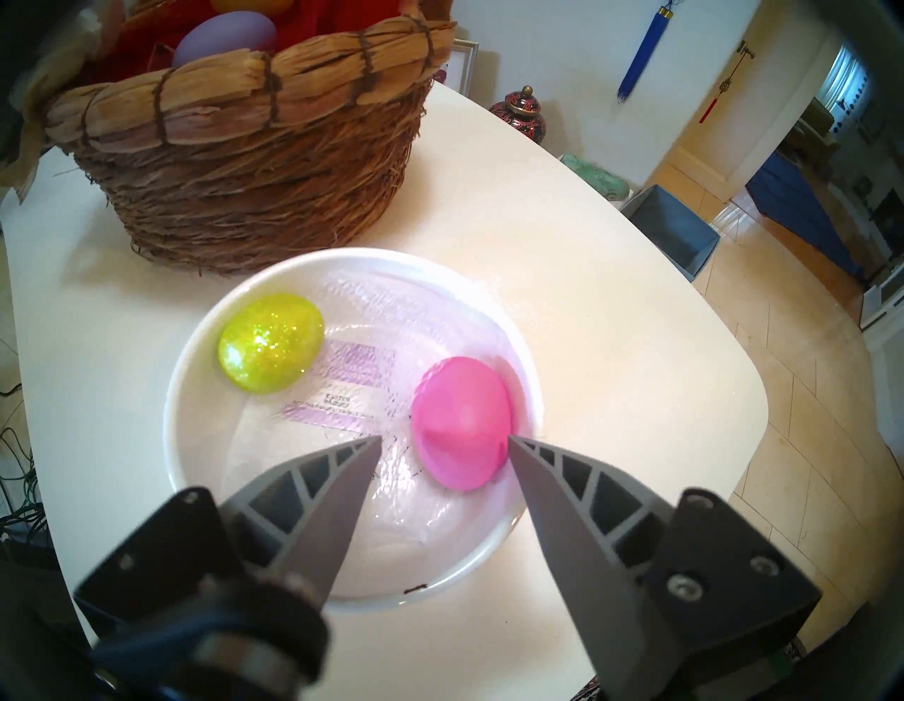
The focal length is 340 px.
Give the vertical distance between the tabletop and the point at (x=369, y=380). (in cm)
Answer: Its height is 1.5 cm.
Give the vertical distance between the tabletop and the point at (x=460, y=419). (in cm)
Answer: It's 5.2 cm up.
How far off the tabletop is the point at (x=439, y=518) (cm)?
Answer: It's 1.7 cm up.
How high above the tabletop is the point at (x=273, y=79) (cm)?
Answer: It's 11.6 cm up.
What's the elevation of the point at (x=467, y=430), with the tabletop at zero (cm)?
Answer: It's 5.2 cm up.
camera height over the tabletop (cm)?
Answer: The camera is at 17.2 cm.
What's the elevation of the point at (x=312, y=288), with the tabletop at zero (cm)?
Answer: Its height is 4.3 cm.
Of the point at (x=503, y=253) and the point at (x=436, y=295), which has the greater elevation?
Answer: The point at (x=436, y=295) is higher.
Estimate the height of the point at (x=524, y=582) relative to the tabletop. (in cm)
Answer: It's 0.0 cm up.
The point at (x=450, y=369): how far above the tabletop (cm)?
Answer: It's 5.2 cm up.
